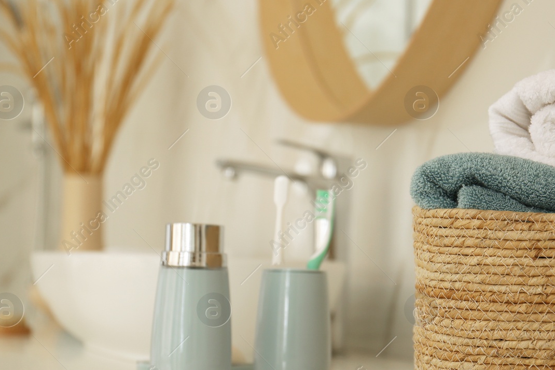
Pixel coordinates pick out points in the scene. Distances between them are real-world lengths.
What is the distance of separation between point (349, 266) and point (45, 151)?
1265 mm

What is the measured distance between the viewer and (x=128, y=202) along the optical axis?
6.01 ft

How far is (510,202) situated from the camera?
1.61ft

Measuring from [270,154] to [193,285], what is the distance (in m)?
0.68

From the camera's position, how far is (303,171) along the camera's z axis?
111 centimetres

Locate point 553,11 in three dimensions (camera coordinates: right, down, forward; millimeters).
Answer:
(303, -190, 759)

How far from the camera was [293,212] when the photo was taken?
1.24 metres

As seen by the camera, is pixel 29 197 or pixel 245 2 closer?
pixel 245 2

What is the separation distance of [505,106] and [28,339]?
914mm

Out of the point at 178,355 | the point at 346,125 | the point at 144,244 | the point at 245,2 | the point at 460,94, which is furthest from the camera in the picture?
the point at 144,244

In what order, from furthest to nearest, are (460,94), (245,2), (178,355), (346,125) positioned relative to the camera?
1. (245,2)
2. (346,125)
3. (460,94)
4. (178,355)

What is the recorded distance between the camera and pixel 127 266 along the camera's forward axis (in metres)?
0.89

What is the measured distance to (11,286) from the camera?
2.01 metres

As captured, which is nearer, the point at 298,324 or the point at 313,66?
the point at 298,324

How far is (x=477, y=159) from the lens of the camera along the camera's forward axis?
1.61 ft

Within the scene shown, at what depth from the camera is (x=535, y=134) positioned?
0.55m

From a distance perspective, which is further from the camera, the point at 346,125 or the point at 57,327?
the point at 57,327

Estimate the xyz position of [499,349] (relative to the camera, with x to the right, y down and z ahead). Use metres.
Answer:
(0.16, 0.12, 0.48)

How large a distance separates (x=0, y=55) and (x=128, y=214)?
0.59m

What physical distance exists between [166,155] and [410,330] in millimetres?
897

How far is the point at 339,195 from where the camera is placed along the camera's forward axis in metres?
1.07

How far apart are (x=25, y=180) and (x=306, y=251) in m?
1.22

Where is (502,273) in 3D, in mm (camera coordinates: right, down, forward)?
(158, 62, 482)
